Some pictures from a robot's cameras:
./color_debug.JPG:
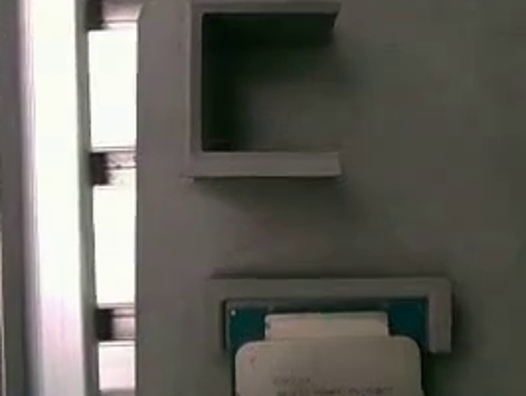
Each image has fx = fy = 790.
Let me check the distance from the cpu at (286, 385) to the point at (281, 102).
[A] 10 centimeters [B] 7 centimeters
[B] 7 centimeters
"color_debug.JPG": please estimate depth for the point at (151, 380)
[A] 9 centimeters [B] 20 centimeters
[B] 20 centimeters
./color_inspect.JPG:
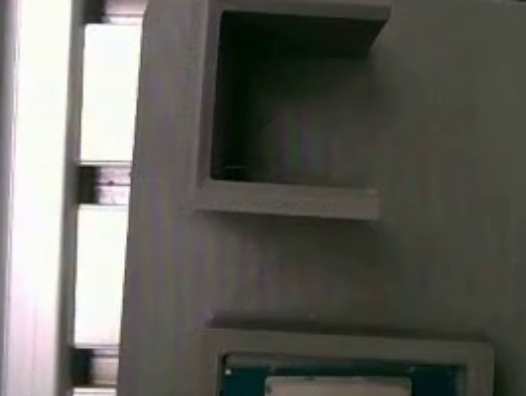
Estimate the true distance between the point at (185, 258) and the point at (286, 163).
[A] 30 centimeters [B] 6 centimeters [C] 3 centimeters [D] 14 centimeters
[C] 3 centimeters
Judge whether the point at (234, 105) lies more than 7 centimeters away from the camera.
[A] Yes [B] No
[A] Yes
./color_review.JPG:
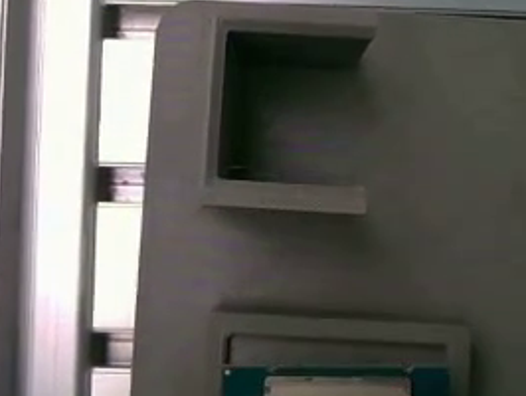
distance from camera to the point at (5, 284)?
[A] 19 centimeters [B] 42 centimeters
[A] 19 centimeters
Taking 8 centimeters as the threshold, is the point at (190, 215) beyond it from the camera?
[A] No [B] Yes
[B] Yes
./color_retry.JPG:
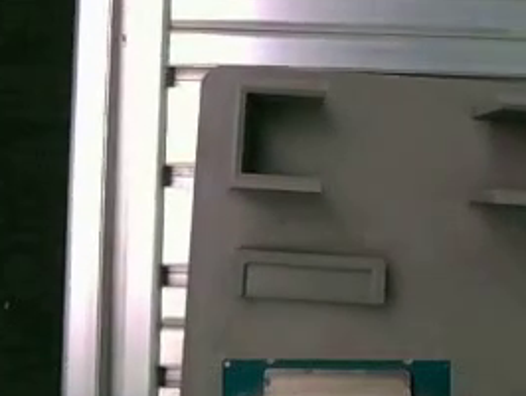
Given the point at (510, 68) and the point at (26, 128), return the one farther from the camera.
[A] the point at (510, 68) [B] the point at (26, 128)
[B] the point at (26, 128)
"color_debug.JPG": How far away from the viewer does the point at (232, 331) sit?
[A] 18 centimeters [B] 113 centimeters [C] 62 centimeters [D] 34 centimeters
[A] 18 centimeters
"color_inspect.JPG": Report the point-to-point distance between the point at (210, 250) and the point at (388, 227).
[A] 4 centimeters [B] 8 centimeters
[A] 4 centimeters
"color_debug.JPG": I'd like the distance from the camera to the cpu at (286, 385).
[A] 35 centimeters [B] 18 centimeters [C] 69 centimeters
[B] 18 centimeters
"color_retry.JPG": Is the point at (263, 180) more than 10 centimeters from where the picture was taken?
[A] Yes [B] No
[A] Yes
